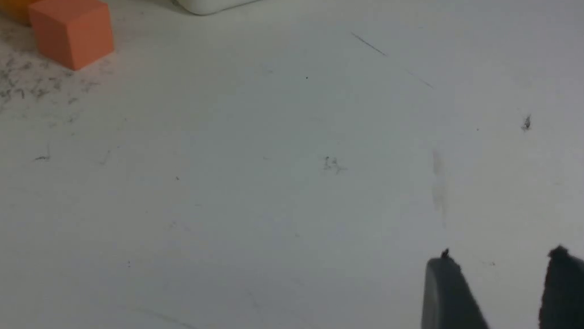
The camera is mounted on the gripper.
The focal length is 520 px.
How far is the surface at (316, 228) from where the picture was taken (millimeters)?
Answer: I'd estimate 266 mm.
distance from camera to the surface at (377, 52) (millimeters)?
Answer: About 403 mm from the camera.
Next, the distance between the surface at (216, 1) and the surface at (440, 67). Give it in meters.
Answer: roughly 0.183 m
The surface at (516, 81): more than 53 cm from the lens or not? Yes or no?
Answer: no
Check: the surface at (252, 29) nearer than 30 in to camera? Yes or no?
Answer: yes
